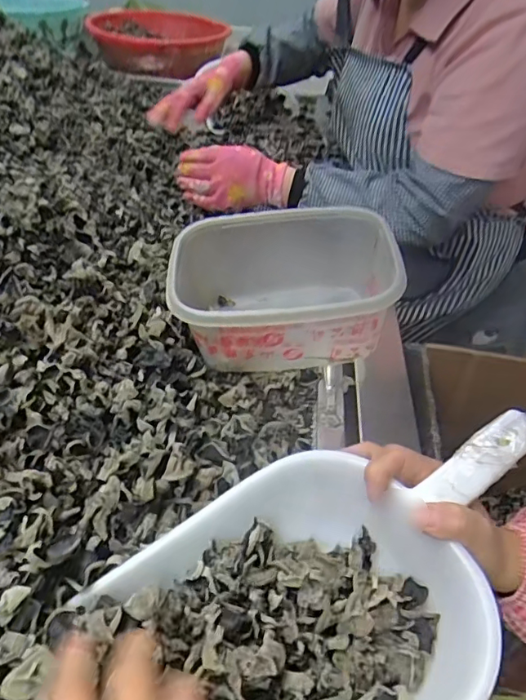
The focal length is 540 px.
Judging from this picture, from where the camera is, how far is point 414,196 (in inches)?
26.37

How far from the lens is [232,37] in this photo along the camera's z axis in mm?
1298

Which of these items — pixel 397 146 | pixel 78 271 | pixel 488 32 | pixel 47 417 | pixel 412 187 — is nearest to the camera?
pixel 47 417

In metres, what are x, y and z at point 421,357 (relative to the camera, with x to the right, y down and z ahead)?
(0.222, 0.011, 0.759)

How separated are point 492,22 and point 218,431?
516 mm

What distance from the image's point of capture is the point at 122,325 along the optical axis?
46.9cm

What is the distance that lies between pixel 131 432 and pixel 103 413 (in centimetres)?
2.7

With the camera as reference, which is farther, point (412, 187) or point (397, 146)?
point (397, 146)

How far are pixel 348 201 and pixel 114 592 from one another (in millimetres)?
566

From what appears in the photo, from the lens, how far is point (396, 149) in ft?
2.534

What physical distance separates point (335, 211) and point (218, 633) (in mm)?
392

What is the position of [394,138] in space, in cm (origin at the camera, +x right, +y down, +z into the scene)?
(18.3, -29.6, 75.5)

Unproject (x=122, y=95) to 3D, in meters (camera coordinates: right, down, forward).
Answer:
(-0.280, -0.505, 1.072)

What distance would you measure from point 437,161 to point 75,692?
0.631 m

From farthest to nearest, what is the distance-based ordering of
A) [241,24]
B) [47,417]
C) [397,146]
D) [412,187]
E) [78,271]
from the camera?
[241,24], [397,146], [412,187], [78,271], [47,417]

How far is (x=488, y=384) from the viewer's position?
0.815m

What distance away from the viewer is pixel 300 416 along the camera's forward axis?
0.513 meters

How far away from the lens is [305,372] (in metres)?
0.530

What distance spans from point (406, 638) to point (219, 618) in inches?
4.29

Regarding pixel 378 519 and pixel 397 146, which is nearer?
pixel 378 519

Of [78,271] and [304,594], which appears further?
[78,271]

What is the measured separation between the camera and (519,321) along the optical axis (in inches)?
41.27

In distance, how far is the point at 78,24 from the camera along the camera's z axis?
133.3cm
